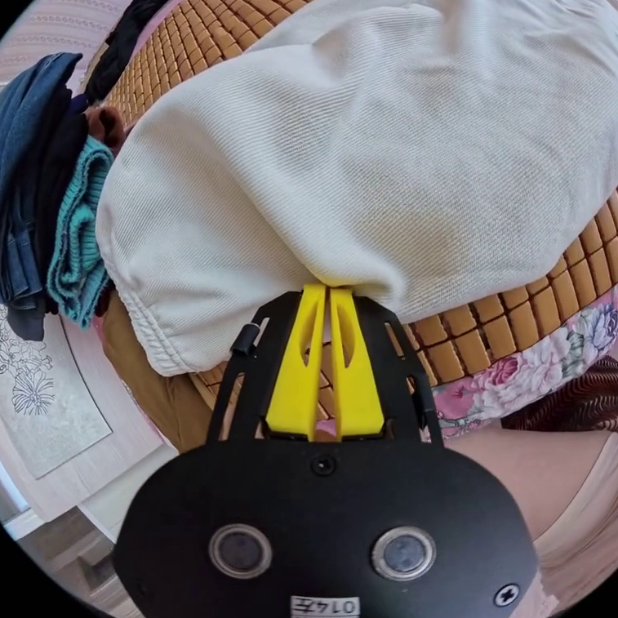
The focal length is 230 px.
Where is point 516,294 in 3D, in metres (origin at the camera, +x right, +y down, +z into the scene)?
(0.155, -0.007, 0.128)

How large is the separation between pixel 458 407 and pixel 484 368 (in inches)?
1.99

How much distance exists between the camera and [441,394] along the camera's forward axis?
181mm

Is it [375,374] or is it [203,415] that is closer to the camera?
[375,374]

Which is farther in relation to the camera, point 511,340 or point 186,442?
point 186,442

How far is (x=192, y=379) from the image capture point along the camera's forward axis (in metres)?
0.307

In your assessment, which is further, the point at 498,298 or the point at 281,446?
the point at 498,298

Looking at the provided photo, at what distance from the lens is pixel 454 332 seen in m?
0.157

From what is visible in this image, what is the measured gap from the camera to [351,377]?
0.253 ft

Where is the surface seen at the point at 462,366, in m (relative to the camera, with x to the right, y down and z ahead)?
(0.126, 0.051, 0.162)

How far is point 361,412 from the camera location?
0.067 meters

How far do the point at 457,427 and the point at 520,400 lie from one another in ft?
0.230

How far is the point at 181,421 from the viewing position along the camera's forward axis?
1.059 ft

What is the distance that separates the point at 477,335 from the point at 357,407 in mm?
141

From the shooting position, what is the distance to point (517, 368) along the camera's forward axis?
0.144 m

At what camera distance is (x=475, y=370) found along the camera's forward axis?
0.158m

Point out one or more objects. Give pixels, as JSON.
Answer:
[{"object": "white pants", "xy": [396, 130]}]
